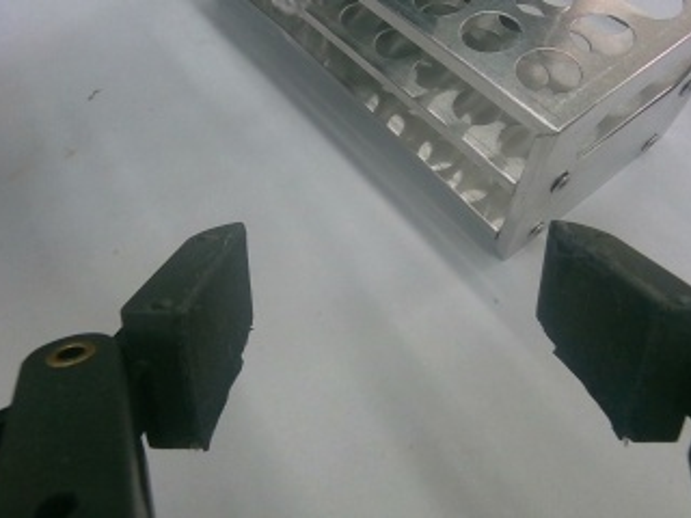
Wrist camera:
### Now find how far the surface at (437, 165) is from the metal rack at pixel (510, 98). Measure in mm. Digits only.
65

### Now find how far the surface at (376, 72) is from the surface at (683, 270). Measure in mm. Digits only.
142

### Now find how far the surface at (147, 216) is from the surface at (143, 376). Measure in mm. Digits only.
158

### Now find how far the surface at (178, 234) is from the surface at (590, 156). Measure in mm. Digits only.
166

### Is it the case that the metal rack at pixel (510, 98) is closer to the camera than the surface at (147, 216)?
yep

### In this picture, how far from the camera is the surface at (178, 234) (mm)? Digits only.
208

